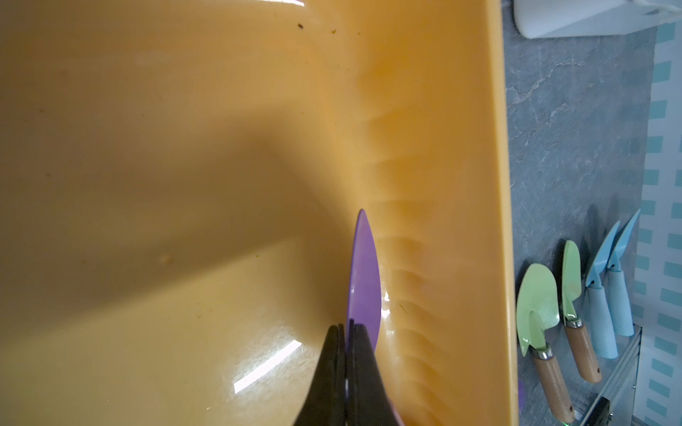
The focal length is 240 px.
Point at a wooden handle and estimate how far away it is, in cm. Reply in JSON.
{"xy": [579, 339], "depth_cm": 31.5}
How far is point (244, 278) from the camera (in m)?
0.115
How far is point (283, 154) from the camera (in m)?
0.117
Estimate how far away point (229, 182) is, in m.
0.107
